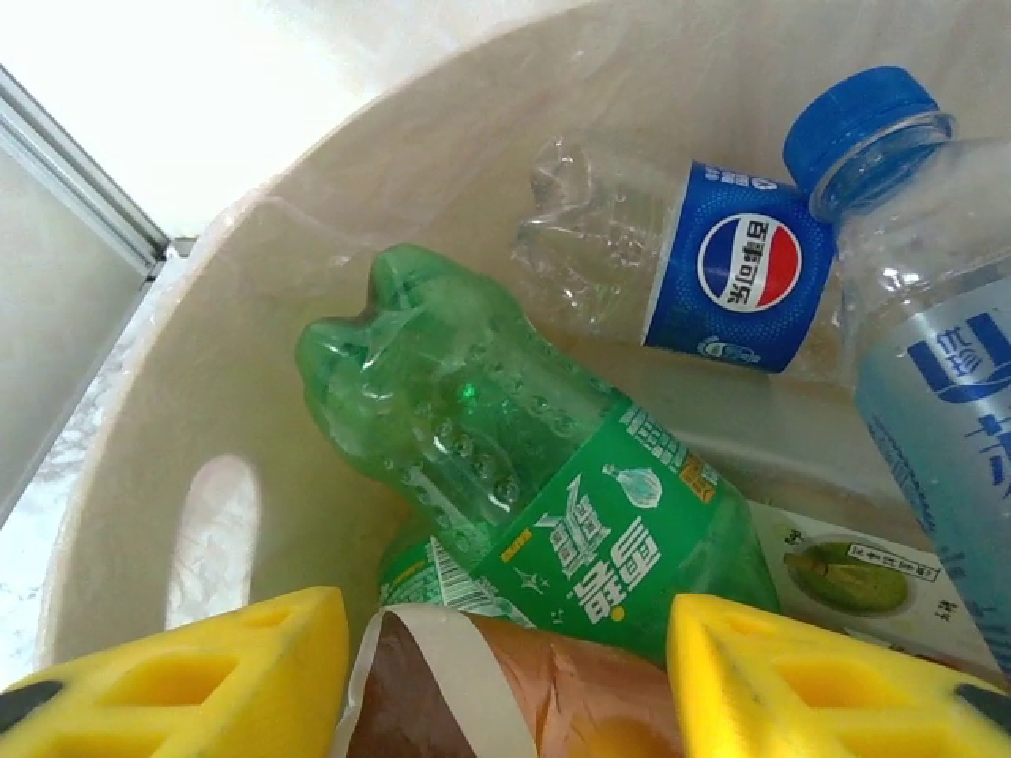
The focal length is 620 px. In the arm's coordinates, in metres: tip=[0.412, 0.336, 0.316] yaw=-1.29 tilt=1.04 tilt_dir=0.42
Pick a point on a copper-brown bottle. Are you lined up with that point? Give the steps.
Copper-brown bottle: pixel (506, 703)
Where the gripper would land if it went straight down: (519, 633)
Error right in the image ≈ -0.001 m
Error up in the image ≈ -0.011 m
Image right, in the arm's axes = (cos(yaw), sin(yaw)) = (cos(-1.29), sin(-1.29)) = (0.277, -0.961)
Image up, in the arm's axes = (-sin(yaw), cos(yaw)) = (0.961, 0.277)
Move = error right * image right + error up * image up = -0.001 * (0.277, -0.961) + (-0.011) * (0.961, 0.277) = (-0.011, -0.002) m
Goal = tip + move = (0.412, 0.336) + (-0.011, -0.002) = (0.401, 0.334) m
Length of the move = sqrt((-0.011)^2 + (-0.002)^2) = 0.011 m
Lined up (within 0.02 m)? 0.011 < 0.02, so yes
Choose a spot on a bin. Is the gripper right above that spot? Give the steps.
Bin: pixel (206, 363)
Where the gripper would land if it went straight down: (519, 633)
Error right in the image ≈ -0.081 m
Error up in the image ≈ 0.068 m
Image right, in the arm's axes = (cos(yaw), sin(yaw)) = (cos(-1.29), sin(-1.29)) = (0.277, -0.961)
Image up, in the arm's axes = (-sin(yaw), cos(yaw)) = (0.961, 0.277)
Move = error right * image right + error up * image up = -0.081 * (0.277, -0.961) + 0.068 * (0.961, 0.277) = (0.043, 0.097) m
Goal = tip + move = (0.412, 0.336) + (0.043, 0.097) = (0.455, 0.433) m
Length of the move = sqrt(0.043^2 + 0.097^2) = 0.106 m
Lined up (within 0.02 m)? 0.106 >= 0.02, so no
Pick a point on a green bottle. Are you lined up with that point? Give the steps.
Green bottle: pixel (537, 474)
Where the gripper would land if it went straight down: (519, 633)
Error right in the image ≈ 0.000 m
Error up in the image ≈ 0.036 m
Image right, in the arm's axes = (cos(yaw), sin(yaw)) = (cos(-1.29), sin(-1.29)) = (0.277, -0.961)
Image up, in the arm's axes = (-sin(yaw), cos(yaw)) = (0.961, 0.277)
Move = error right * image right + error up * image up = 0.000 * (0.277, -0.961) + 0.036 * (0.961, 0.277) = (0.035, 0.010) m
Goal = tip + move = (0.412, 0.336) + (0.035, 0.010) = (0.447, 0.346) m
Length of the move = sqrt(0.035^2 + 0.010^2) = 0.036 m
Lined up (within 0.02 m)? 0.036 >= 0.02, so no
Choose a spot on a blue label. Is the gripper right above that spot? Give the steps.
Blue label: pixel (695, 261)
Where the gripper would land if it went straight down: (519, 633)
Error right in the image ≈ 0.044 m
Error up in the image ≈ 0.104 m
Image right, in the arm's axes = (cos(yaw), sin(yaw)) = (cos(-1.29), sin(-1.29)) = (0.277, -0.961)
Image up, in the arm's axes = (-sin(yaw), cos(yaw)) = (0.961, 0.277)
Move = error right * image right + error up * image up = 0.044 * (0.277, -0.961) + 0.104 * (0.961, 0.277) = (0.112, -0.013) m
Goal = tip + move = (0.412, 0.336) + (0.112, -0.013) = (0.524, 0.323) m
Length of the move = sqrt(0.112^2 + (-0.013)^2) = 0.113 m
Lined up (within 0.02 m)? 0.113 >= 0.02, so no
